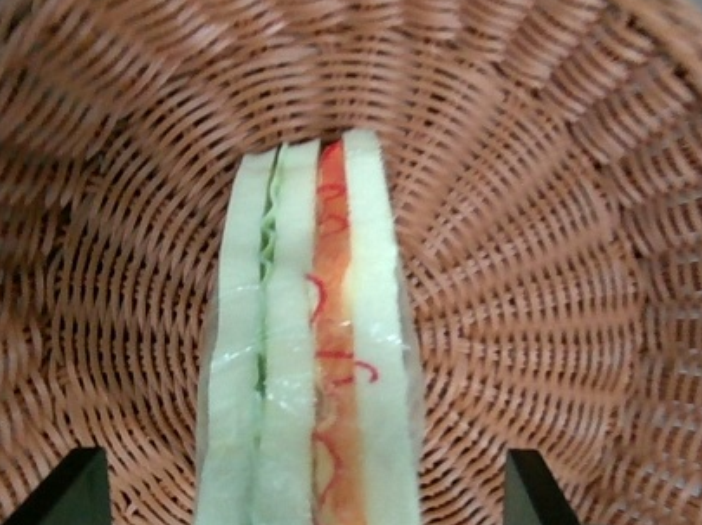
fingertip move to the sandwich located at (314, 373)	1 millimeter to the right, 20 millimeters up, 3 millimeters forward
